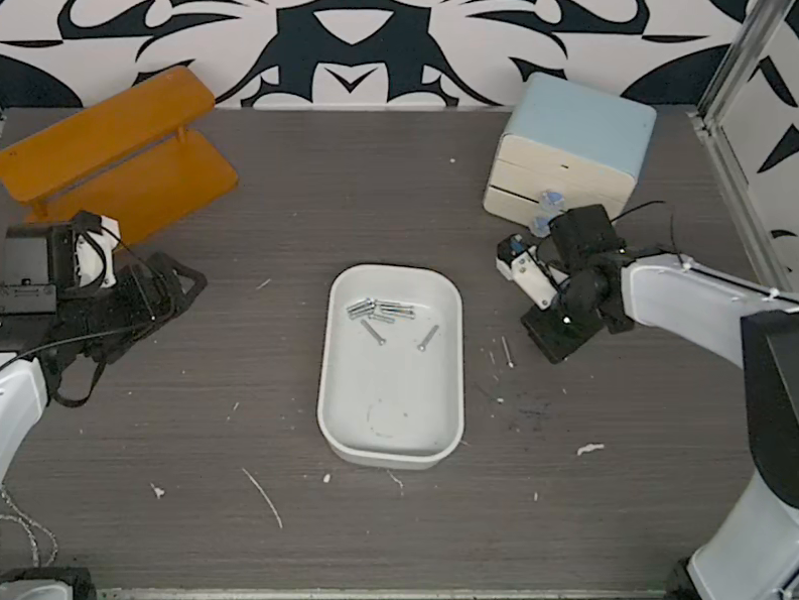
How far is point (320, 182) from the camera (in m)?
1.11
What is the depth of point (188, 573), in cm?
80.1
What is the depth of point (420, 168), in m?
1.15
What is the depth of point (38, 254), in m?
0.65
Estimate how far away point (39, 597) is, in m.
0.61
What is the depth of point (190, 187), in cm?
112.8
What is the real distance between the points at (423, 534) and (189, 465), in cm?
27.0
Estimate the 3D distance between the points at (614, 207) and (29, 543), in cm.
79.4
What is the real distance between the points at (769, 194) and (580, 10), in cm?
40.0
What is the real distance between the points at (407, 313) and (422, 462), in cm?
21.4
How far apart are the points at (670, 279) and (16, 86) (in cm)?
98.6
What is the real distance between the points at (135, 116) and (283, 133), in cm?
27.2
